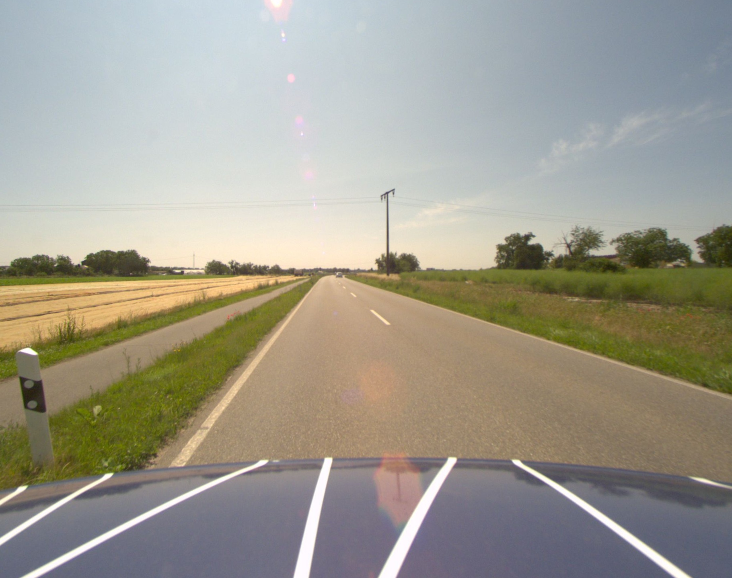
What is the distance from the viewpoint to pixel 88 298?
34645 millimetres

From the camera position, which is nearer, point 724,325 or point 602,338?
point 602,338

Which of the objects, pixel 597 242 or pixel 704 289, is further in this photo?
pixel 597 242

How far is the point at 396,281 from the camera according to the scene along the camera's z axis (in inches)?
1507

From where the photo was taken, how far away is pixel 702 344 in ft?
29.7

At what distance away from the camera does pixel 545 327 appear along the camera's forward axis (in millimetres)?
11055

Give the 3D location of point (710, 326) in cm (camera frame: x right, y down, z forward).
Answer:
(920, 97, 1100)

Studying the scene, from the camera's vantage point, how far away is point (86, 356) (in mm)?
8848

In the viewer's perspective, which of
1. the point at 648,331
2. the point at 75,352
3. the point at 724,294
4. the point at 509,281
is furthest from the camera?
the point at 509,281

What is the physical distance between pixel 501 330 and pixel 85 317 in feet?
71.3

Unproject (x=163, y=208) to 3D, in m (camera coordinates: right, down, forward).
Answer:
(-22.86, -9.08, 38.59)

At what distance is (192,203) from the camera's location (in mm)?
37539

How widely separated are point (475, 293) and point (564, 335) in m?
13.4

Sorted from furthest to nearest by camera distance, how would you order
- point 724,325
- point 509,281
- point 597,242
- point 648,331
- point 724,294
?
1. point 597,242
2. point 509,281
3. point 724,294
4. point 724,325
5. point 648,331

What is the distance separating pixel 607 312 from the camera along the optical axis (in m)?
13.6

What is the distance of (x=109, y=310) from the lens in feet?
74.8

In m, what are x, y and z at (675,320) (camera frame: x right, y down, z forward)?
(9.16, 0.92, 12.06)

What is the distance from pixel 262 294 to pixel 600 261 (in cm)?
4765

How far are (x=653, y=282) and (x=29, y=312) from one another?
127 feet

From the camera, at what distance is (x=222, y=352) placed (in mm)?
7306

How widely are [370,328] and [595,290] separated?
1940 cm

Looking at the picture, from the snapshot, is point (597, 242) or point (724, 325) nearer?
point (724, 325)

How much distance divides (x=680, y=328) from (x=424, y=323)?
20.7 feet
